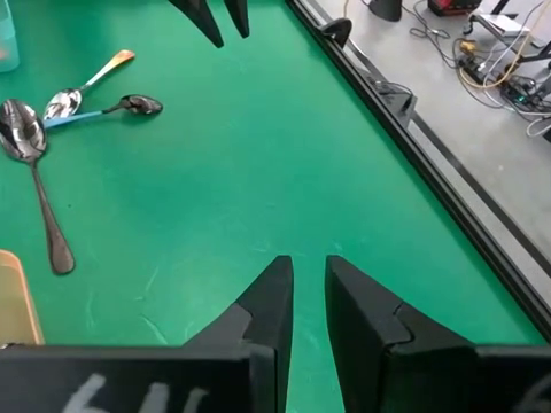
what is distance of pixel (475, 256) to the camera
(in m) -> 0.484 meters or so.
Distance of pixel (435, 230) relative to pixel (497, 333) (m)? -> 0.139 meters or so.
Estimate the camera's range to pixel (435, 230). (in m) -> Roughly 0.493 meters from the viewpoint.
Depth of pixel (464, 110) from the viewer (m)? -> Looks like 2.384 meters.
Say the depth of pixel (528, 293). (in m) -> 0.456 meters or so.
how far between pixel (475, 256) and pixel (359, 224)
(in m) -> It comes to 0.161 meters.
